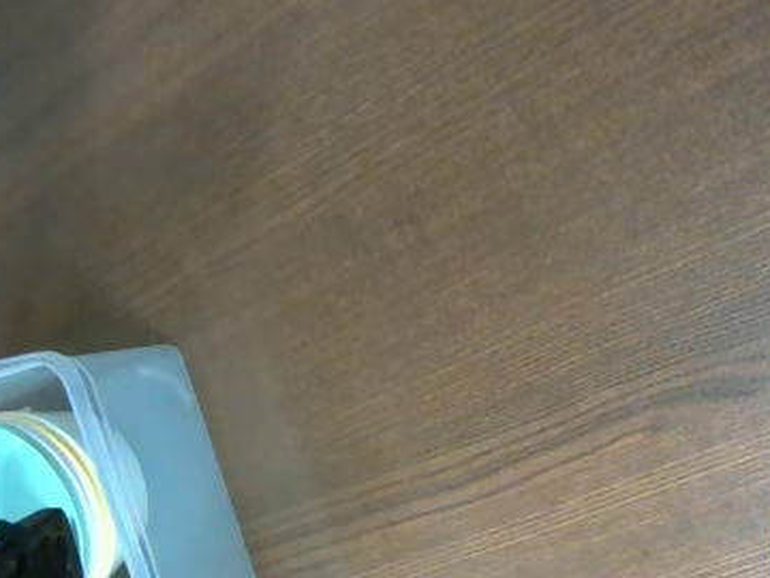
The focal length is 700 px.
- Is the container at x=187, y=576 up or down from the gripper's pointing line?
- down
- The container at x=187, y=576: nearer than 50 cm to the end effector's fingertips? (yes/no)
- yes
